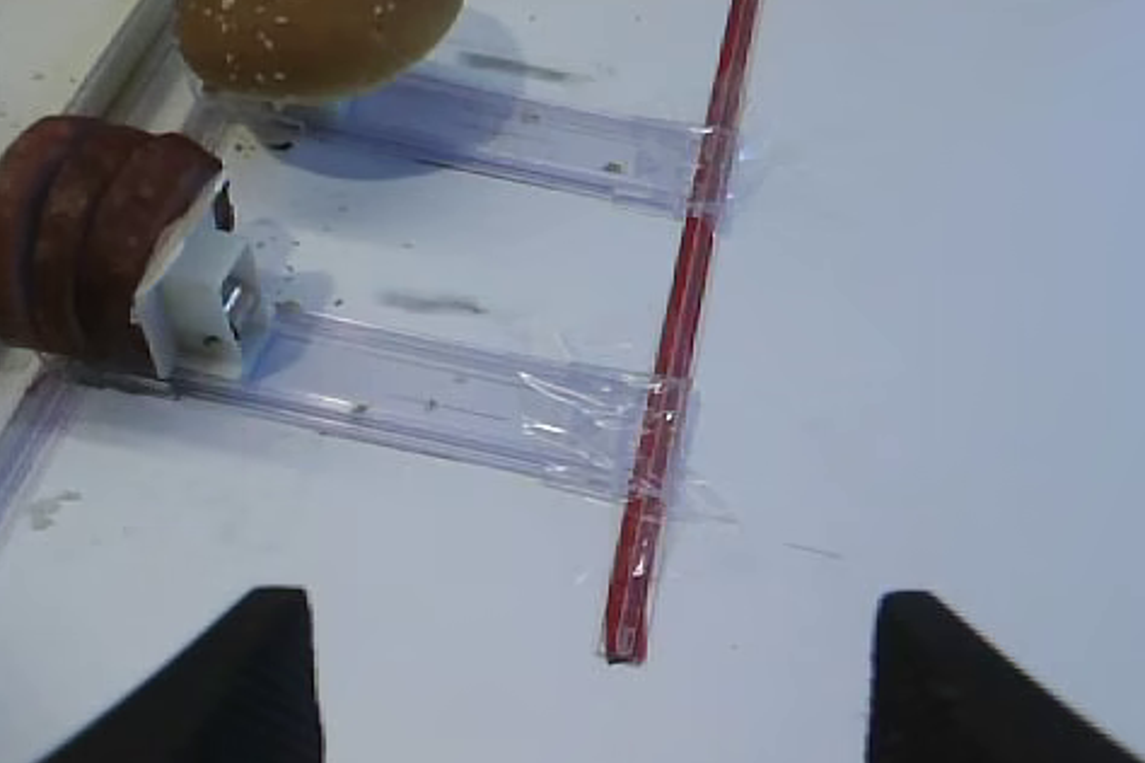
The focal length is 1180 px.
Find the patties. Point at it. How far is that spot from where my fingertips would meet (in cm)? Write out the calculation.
Where the fingertips would meet: at (594, 680), depth ≈ 11.9 cm
Patties: at (85, 247), depth ≈ 29.1 cm
Ahead = object depth − fingertip depth = 29.1 − 11.9 = 17.2 cm
Right of the fingertips ≈ -12.5 cm
Down from the fingertips ≈ -5.9 cm
Total distance = √(ahead² + right² + down²) = √(17.2² + (-12.5)² + (-5.9)²) = 22.1 cm
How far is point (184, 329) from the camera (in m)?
0.312
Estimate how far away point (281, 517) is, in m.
0.311
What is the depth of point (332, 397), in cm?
33.4
